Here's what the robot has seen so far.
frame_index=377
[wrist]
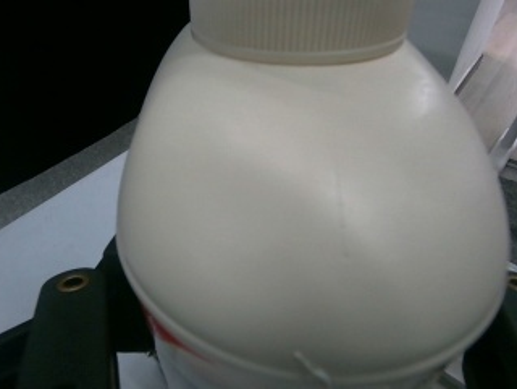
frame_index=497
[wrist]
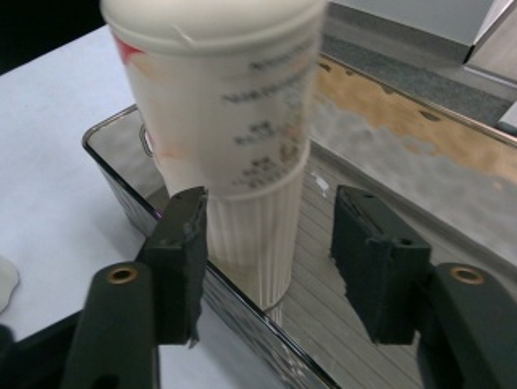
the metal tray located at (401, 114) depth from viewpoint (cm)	21.5
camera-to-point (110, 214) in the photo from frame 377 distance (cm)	40.3
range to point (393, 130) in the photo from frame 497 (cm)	22.6
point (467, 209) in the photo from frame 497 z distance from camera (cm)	22.3
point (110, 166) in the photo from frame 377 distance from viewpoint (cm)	46.5
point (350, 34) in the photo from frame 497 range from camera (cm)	157.4
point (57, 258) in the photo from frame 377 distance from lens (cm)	35.9
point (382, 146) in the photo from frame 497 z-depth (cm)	24.2
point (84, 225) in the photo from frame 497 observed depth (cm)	24.3
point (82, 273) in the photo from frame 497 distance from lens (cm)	22.2
